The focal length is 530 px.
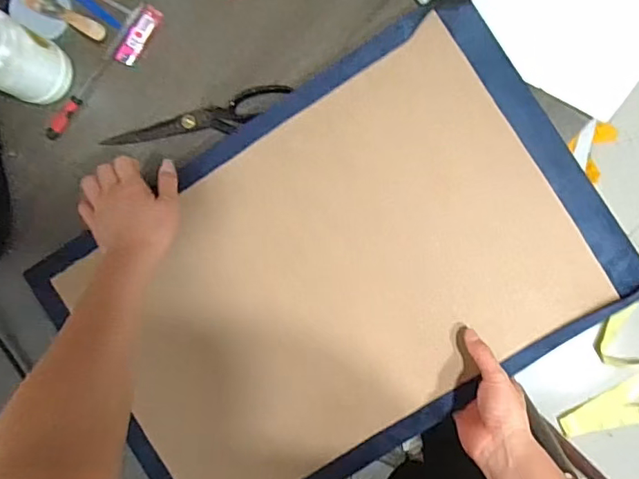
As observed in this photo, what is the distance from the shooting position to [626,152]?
1199mm

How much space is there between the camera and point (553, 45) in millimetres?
583

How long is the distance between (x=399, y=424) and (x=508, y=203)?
276mm

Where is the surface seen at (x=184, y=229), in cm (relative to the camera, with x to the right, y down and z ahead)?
(-15.1, -1.1, 61.2)

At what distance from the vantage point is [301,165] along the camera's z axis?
23.82 inches

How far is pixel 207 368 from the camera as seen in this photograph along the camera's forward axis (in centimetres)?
62.8

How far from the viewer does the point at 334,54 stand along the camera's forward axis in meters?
0.623

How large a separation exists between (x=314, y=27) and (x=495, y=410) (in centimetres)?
46.8

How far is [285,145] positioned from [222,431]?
0.338 metres

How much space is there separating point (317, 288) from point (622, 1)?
0.464 meters

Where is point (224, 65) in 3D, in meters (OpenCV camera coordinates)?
(-0.113, -0.209, 0.653)

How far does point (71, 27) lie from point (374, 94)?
14.80 inches

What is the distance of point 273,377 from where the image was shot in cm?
62.4

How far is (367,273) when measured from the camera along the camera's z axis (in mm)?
603

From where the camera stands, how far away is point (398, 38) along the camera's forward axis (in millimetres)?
583

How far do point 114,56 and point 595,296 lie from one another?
24.30 inches

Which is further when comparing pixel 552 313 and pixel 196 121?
pixel 196 121

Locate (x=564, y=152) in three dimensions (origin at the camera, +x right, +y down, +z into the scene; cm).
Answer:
(26.5, -9.4, 56.1)

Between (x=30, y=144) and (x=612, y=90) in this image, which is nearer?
(x=612, y=90)

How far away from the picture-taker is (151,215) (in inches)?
21.57

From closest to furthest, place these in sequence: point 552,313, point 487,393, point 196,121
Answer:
point 487,393
point 552,313
point 196,121

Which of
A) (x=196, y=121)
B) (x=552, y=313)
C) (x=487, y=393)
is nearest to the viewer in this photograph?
(x=487, y=393)
